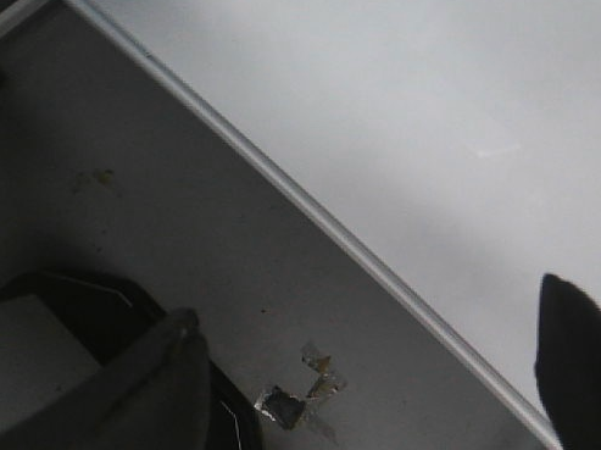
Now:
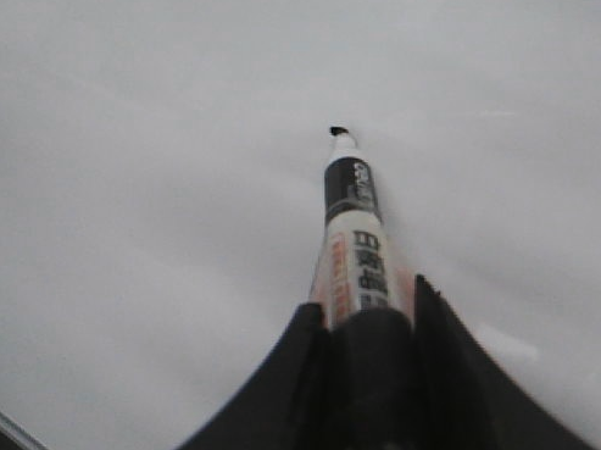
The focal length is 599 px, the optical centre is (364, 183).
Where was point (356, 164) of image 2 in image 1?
out of view
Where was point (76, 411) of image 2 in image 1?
out of view
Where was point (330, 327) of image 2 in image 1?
on the gripper
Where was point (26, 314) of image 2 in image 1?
out of view
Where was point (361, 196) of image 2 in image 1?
out of view
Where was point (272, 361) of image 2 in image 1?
on the gripper
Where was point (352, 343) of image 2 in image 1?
on the gripper
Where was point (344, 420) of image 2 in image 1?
on the gripper
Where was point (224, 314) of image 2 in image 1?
out of view
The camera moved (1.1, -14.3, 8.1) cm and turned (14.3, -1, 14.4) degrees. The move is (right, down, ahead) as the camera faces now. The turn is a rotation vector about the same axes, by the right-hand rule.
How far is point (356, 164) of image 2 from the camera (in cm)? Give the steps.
Match in image 1: out of view, so can't triangulate
Estimated depth ≈ 19.7 cm
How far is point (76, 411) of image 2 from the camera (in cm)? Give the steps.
Match in image 1: out of view, so can't triangulate
Estimated depth ≈ 36.3 cm
